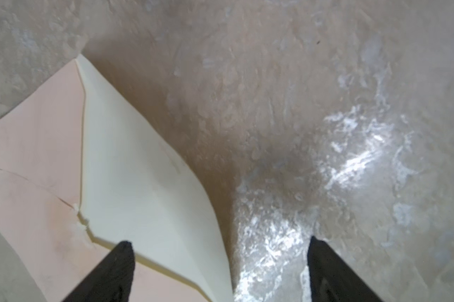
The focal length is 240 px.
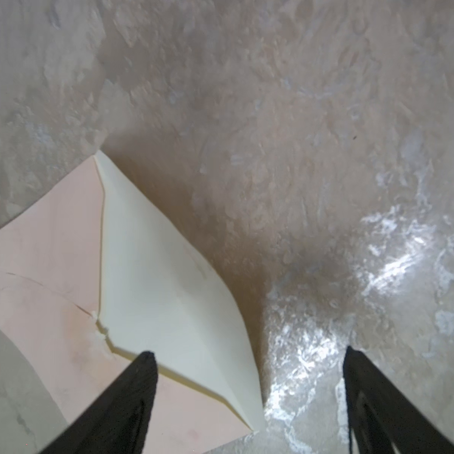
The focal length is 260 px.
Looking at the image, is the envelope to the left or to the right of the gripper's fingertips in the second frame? left
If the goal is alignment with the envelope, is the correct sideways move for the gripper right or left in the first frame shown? left
